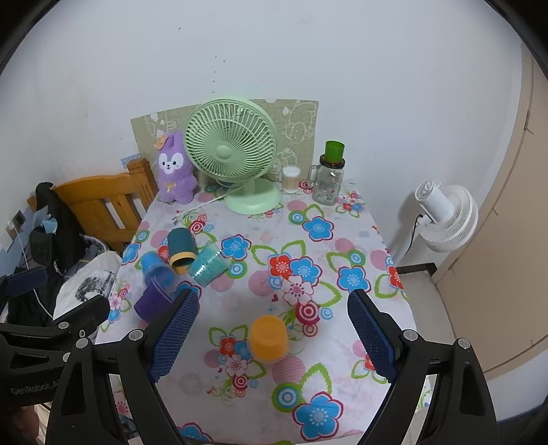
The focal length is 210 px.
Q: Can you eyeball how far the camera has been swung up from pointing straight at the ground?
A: Around 47°.
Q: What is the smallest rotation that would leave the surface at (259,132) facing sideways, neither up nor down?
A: Around 10°.
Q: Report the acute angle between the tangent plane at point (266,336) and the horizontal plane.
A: Around 1°.
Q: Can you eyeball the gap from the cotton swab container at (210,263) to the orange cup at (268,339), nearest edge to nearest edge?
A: Around 15.1cm.
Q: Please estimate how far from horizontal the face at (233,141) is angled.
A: Around 87°.
